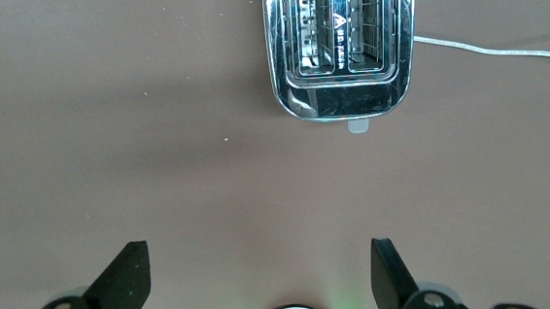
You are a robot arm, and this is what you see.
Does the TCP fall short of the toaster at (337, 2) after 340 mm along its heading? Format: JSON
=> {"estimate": false}
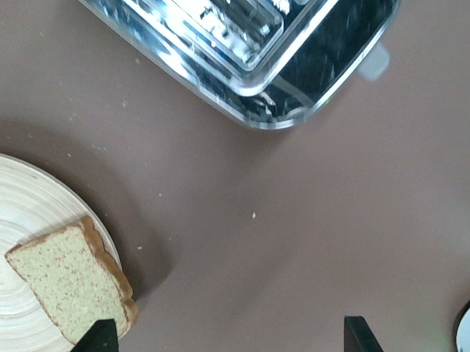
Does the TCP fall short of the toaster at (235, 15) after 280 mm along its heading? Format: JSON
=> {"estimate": false}
